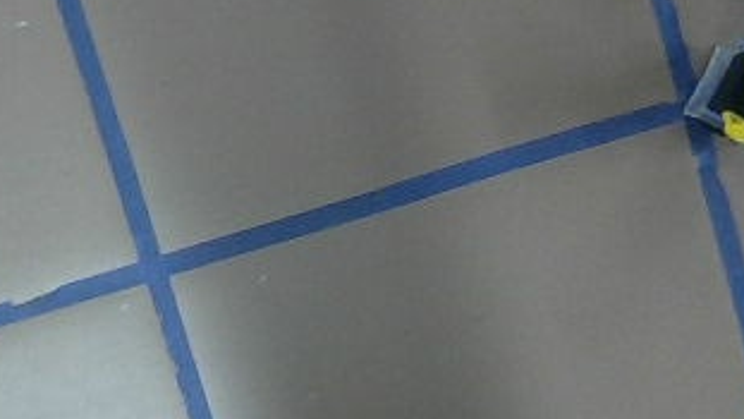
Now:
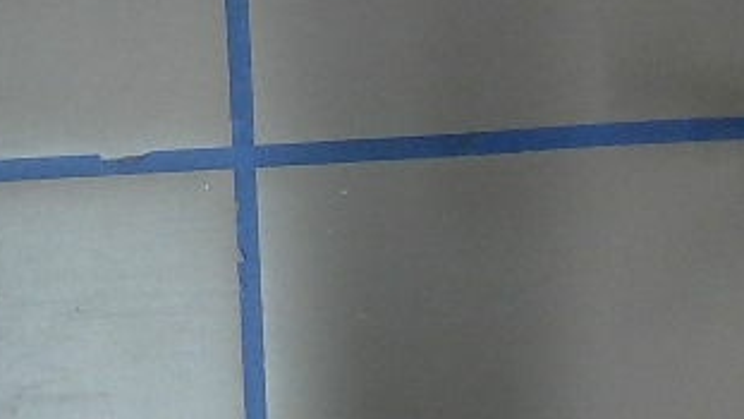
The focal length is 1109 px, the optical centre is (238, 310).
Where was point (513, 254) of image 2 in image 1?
[445, 298]
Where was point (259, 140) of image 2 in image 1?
[164, 248]
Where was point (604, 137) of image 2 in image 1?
[503, 162]
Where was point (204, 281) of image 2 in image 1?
[147, 399]
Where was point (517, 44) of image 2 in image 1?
[395, 92]
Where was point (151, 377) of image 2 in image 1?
out of view
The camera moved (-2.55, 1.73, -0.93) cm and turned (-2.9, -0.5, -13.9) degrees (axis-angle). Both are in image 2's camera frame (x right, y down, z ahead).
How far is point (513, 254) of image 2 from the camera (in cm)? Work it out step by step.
Same point in image 1: (445, 298)
Lens distortion: small
With the camera's turn undone = (445, 298) rotated by (2.9, 0.5, 13.9) degrees = (459, 294)
Parallax in x = 459 - 513 = -54 px
Pixels from centre = 459 - 238 = 221 px
Depth = (focal length · move right - pixels from centre · move ahead) / parallax = (1109 · (-2.55) - 221 · (-0.93)) / (-54) = (-2827.95 - (-205.53)) / (-54) = -2622.42 / (-54) = 48.6 cm
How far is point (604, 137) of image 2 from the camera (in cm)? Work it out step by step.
Same point in image 1: (503, 162)
Lens distortion: small
With the camera's turn undone = (503, 162) rotated by (2.9, 0.5, 13.9) degrees = (550, 175)
Parallax in x = 550 - 604 = -54 px
Pixels from centre = 550 - 238 = 312 px
Depth = (focal length · move right - pixels from centre · move ahead) / parallax = (1109 · (-2.55) - 312 · (-0.93)) / (-54) = (-2827.95 - (-290.16)) / (-54) = -2537.79 / (-54) = 47.0 cm
